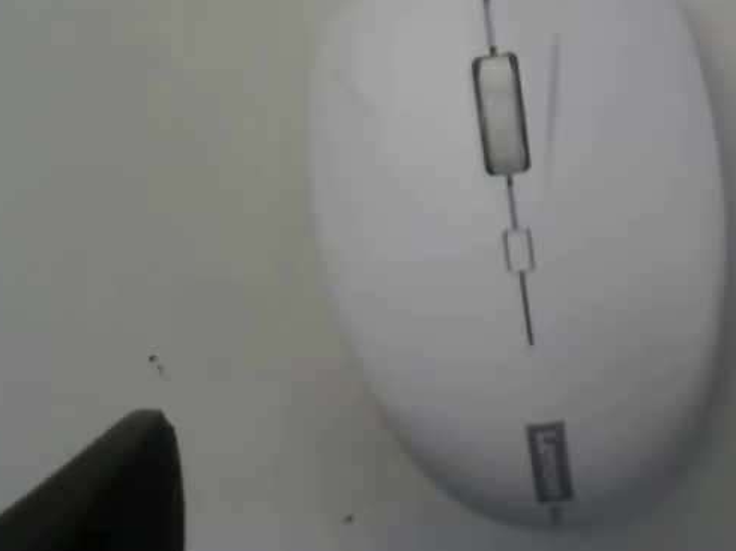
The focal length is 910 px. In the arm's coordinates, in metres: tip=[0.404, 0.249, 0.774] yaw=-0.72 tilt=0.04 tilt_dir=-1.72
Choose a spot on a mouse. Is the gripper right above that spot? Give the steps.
Mouse: pixel (517, 176)
Spot straight below the gripper: (466, 402)
Error right in the image ≈ 0.007 m
Error up in the image ≈ 0.033 m
Image right, in the arm's axes = (cos(yaw), sin(yaw)) = (cos(-0.72), sin(-0.72)) = (0.752, -0.659)
Image up, in the arm's axes = (-sin(yaw), cos(yaw)) = (0.659, 0.752)
Move = error right * image right + error up * image up = 0.007 * (0.752, -0.659) + 0.033 * (0.659, 0.752) = (0.027, 0.020) m
Target = tip + move = (0.404, 0.249) + (0.027, 0.020) = (0.431, 0.269) m
Distance to move = sqrt(0.027^2 + 0.020^2) = 0.034 m
Lined up (within 0.02 m)? 0.034 >= 0.02, so no
